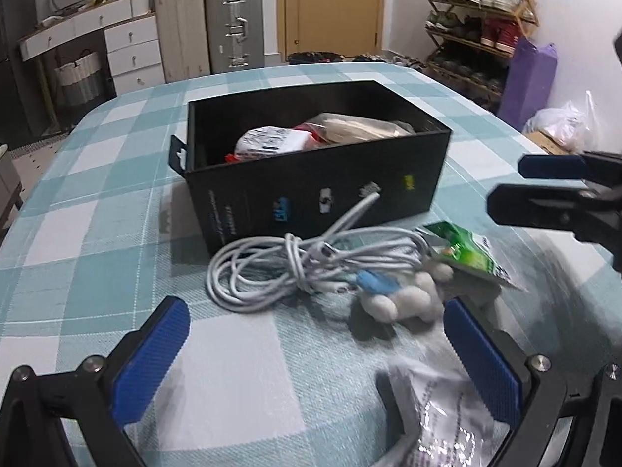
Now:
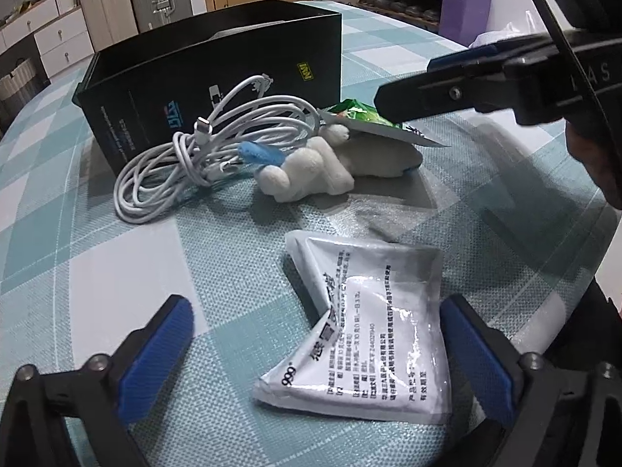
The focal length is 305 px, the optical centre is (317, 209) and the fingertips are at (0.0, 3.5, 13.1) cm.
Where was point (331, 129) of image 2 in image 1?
[438, 267]
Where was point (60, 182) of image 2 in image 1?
[135, 230]
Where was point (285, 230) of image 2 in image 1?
[380, 348]
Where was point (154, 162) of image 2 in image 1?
[257, 255]
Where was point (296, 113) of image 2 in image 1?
[411, 247]
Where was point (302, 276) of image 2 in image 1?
[397, 398]
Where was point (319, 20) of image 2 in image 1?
[433, 136]
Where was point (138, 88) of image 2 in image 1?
[251, 178]
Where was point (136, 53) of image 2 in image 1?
[237, 120]
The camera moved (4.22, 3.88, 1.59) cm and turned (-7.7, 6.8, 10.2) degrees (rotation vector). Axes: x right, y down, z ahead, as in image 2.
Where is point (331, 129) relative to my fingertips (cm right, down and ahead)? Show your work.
In image 1: (438, 267)
Lens distortion: small
Without the rotation = (438, 267) rotated by (7.7, -6.8, -10.2) degrees = (401, 206)
Shift in y = 206 - 129 = 77 px
Pixels from centre = 206 - 209 = -3 px
Depth = (focal length * move down - pixels from centre * move ahead) / shift = (305 * 3.88 - (-3) * 1.59) / 77 = (1183.4 - (-4.77)) / 77 = 1188.17 / 77 = 15.4 cm
Right of the camera = (x - centre x) * depth / focal length = (331 - 317) * 15.4 / 305 = 0.7 cm
Down from the camera = (y - centre y) * depth / focal length = (129 - 209) * 15.4 / 305 = -4.0 cm
Offset = (right, down, depth) - fingertips = (0.7, -4.0, 15.4) - (0.0, 3.5, 13.1) = (0.7, -7.5, 2.3) cm
Between the fingers? no
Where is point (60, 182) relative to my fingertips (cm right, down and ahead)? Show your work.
In image 1: (135, 230)
Lens distortion: too large to triangulate
Depth ≈ 18.3 cm
Right of the camera ≈ -21.2 cm
Down from the camera ≈ -2.2 cm
Offset = (right, down, depth) - fingertips = (-21.2, -2.2, 18.3) - (0.0, 3.5, 13.1) = (-21.2, -5.7, 5.2) cm
Between the fingers? no
